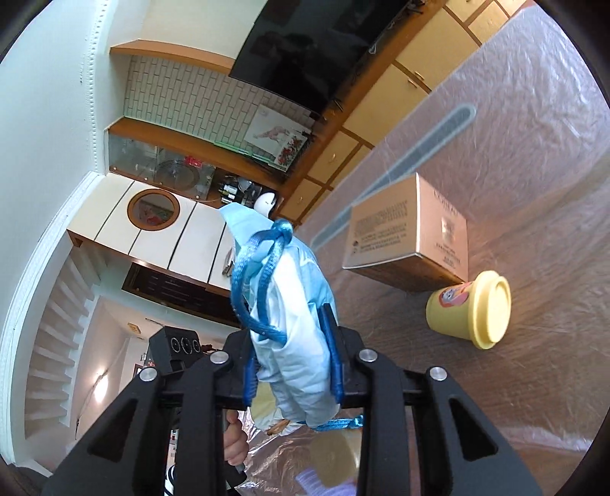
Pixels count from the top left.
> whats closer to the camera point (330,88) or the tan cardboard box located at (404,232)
tan cardboard box located at (404,232)
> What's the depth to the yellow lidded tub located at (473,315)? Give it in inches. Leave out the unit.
3.0
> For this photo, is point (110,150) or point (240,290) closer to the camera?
point (240,290)
